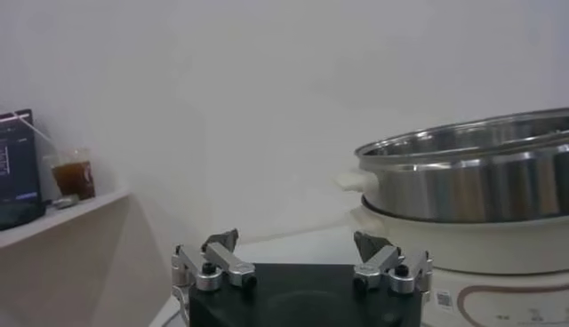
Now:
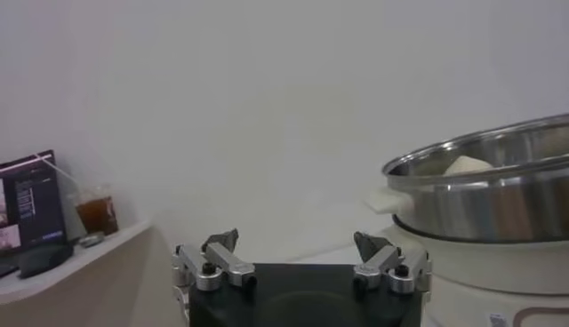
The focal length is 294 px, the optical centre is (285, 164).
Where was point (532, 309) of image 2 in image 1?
[476, 287]
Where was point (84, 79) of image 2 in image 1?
[68, 38]
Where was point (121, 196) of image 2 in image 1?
[100, 163]
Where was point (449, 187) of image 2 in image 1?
[415, 167]
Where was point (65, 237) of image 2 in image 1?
[39, 198]
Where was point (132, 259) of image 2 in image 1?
[108, 227]
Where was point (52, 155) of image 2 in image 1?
[29, 115]
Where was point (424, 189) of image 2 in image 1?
[391, 169]
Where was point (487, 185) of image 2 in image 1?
[450, 166]
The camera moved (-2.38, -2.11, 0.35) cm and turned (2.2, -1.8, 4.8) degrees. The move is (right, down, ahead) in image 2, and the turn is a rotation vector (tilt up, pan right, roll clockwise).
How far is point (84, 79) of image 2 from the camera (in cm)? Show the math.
In image 1: (68, 38)
Lens distortion: small
Without the rotation = (68, 38) rotated by (-2.2, 1.8, -4.8) degrees = (76, 71)
Shift in x = 76 - 84 = -8 px, too small to triangulate
Depth ~ 74.0 cm
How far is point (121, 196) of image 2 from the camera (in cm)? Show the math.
In image 1: (100, 163)
Lens distortion: small
Without the rotation = (100, 163) rotated by (-2.2, 1.8, -4.8) degrees = (113, 189)
Shift in x = 113 - 121 = -8 px, too small to triangulate
Depth ~ 77.1 cm
